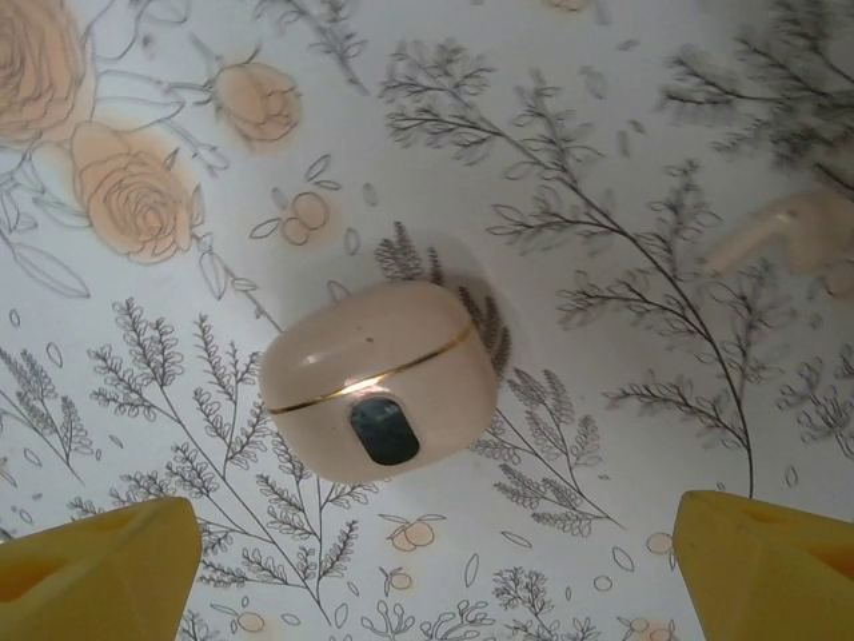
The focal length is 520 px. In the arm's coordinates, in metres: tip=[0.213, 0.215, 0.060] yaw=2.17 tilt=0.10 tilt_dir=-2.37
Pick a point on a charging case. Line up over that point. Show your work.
Charging case: at (380, 386)
Where the gripper would land: (437, 435)
Gap right in the picture: about -0.011 m
Gap up in the picture: about 0.014 m
Picture right, in the arm's axes = (cos(yaw), sin(yaw)) = (cos(2.17), sin(2.17)) = (-0.564, 0.826)
Picture up, in the arm's axes = (-sin(yaw), cos(yaw)) = (-0.826, -0.564)
Move = gap right * picture right + gap up * picture up = -0.011 * (-0.564, 0.826) + 0.014 * (-0.826, -0.564) = (-0.005, -0.017) m
Target = tip + move = (0.213, 0.215) + (-0.005, -0.017) = (0.208, 0.198) m
Distance to move = sqrt((-0.005)^2 + (-0.017)^2) = 0.018 m
Lined up before moving (within 0.02 m)? 0.018 < 0.02, so yes
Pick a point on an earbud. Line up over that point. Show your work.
Earbud: at (814, 221)
Where the gripper would land: (437, 435)
Gap right in the picture: about 0.090 m
Gap up in the picture: about 0.045 m
Picture right, in the arm's axes = (cos(yaw), sin(yaw)) = (cos(2.17), sin(2.17)) = (-0.564, 0.826)
Picture up, in the arm's axes = (-sin(yaw), cos(yaw)) = (-0.826, -0.564)
Move = gap right * picture right + gap up * picture up = 0.090 * (-0.564, 0.826) + 0.045 * (-0.826, -0.564) = (-0.088, 0.049) m
Target = tip + move = (0.213, 0.215) + (-0.088, 0.049) = (0.125, 0.264) m
Distance to move = sqrt((-0.088)^2 + 0.049^2) = 0.101 m
Lined up before moving (within 0.02 m)? 0.101 >= 0.02, so no
